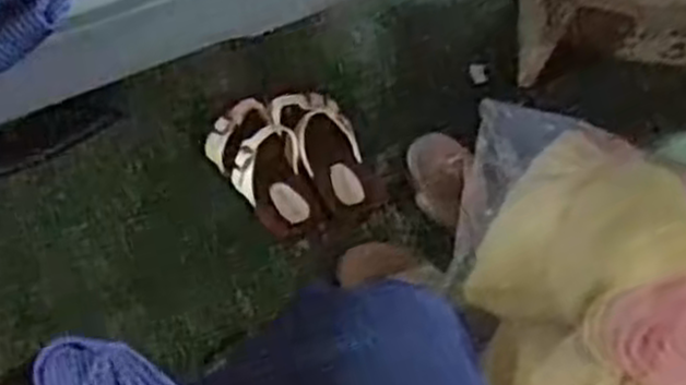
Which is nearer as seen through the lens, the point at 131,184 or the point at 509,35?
the point at 131,184

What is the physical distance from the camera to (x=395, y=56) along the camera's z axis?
125.1 cm

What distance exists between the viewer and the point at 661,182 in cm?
86.0

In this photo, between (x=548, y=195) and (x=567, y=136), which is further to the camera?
(x=567, y=136)

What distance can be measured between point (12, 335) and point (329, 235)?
0.408 meters

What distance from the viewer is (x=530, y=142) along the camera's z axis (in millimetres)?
1036

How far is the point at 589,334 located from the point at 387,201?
0.343 metres

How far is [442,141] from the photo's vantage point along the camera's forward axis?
114.5cm

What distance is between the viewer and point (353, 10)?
3.980ft

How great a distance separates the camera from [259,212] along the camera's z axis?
106.4 centimetres

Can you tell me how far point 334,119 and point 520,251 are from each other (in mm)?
314

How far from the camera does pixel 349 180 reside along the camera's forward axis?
42.89 inches

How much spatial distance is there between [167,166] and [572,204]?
492mm

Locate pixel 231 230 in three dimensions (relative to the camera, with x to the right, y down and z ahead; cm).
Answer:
(-14.3, 4.9, 106.9)

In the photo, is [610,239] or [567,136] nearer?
[610,239]

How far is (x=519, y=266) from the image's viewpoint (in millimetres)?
869

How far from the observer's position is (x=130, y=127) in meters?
1.072

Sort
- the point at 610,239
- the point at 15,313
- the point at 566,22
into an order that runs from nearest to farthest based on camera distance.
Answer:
1. the point at 610,239
2. the point at 15,313
3. the point at 566,22

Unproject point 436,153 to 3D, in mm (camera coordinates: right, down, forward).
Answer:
(120, -50, 1146)

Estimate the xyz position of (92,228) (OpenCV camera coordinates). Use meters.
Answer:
(-0.314, 0.045, 1.039)

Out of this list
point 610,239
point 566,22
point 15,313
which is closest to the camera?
point 610,239

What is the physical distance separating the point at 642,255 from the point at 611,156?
141mm

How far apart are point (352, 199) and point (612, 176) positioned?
0.325m
